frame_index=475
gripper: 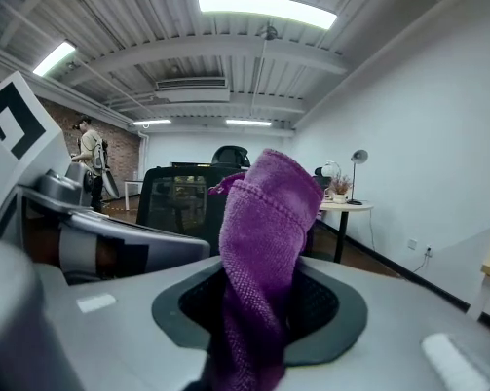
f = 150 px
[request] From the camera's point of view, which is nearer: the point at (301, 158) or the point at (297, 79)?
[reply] The point at (297, 79) is in front.
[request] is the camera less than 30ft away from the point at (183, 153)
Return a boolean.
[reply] True
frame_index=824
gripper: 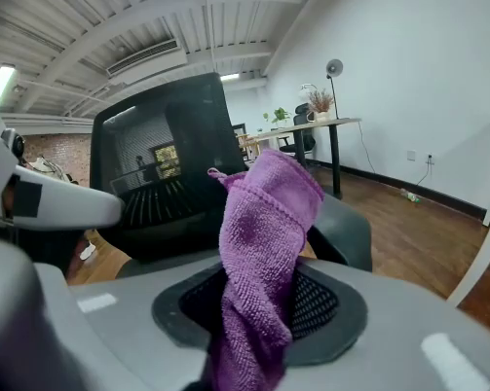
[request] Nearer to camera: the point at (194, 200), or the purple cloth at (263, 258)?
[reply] Should be the purple cloth at (263, 258).
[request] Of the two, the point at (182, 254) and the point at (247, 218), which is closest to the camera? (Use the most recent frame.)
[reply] The nearer one is the point at (247, 218).
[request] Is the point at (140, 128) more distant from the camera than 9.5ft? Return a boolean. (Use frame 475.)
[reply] True
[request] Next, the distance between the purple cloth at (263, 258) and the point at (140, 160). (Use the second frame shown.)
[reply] Around 1.5ft, point to point.
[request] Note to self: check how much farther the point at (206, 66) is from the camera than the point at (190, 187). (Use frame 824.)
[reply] Close to 8.4ft.
